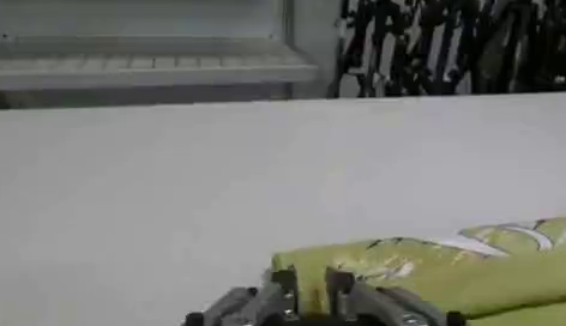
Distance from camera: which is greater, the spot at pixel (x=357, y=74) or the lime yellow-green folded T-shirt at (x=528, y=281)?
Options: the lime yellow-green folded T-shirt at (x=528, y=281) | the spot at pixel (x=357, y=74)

the spot at pixel (x=357, y=74)

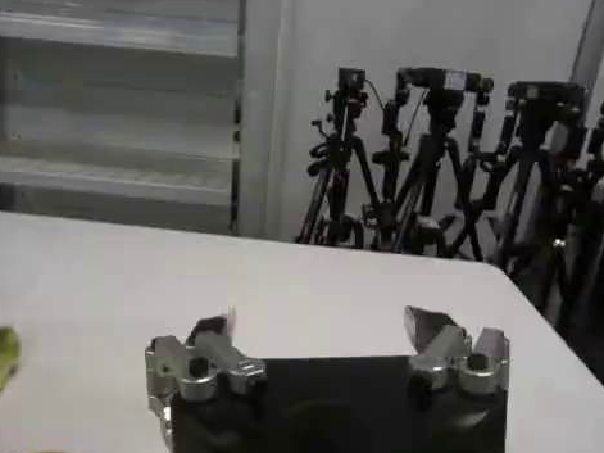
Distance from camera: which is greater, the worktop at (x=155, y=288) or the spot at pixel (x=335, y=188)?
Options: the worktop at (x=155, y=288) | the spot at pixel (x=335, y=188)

the spot at pixel (x=335, y=188)

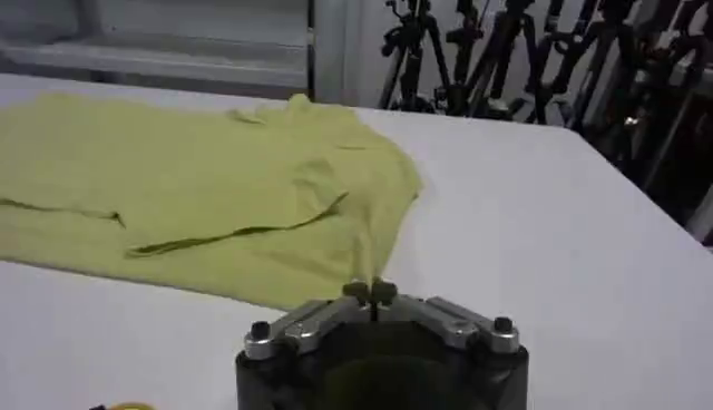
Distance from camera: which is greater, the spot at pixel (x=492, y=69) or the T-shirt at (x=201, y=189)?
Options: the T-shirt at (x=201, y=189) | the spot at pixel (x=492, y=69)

the spot at pixel (x=492, y=69)

